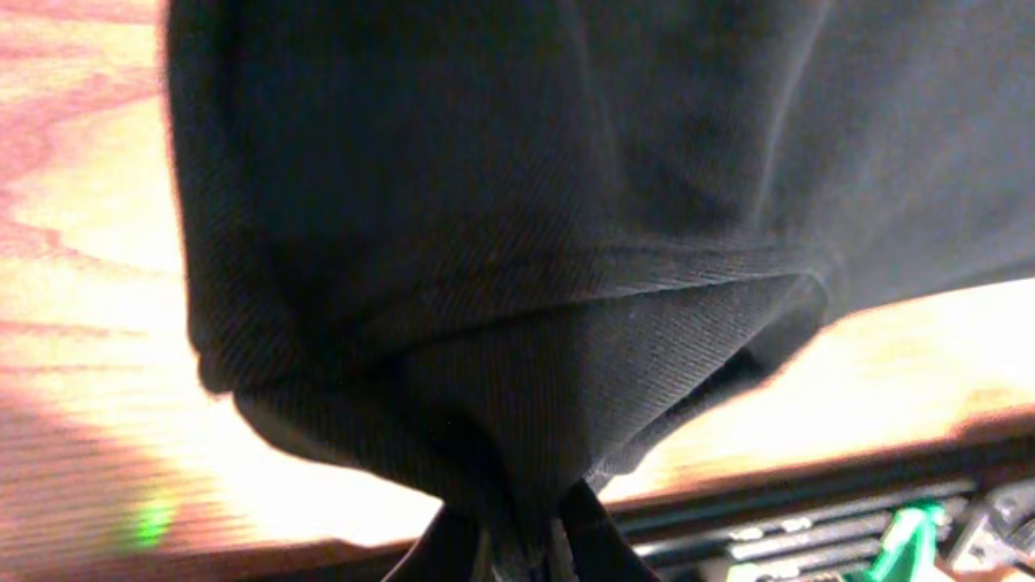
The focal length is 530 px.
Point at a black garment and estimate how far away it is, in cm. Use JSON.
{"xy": [544, 204], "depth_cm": 16.0}
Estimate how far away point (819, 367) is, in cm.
22.1
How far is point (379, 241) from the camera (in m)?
0.157
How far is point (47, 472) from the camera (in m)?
0.178
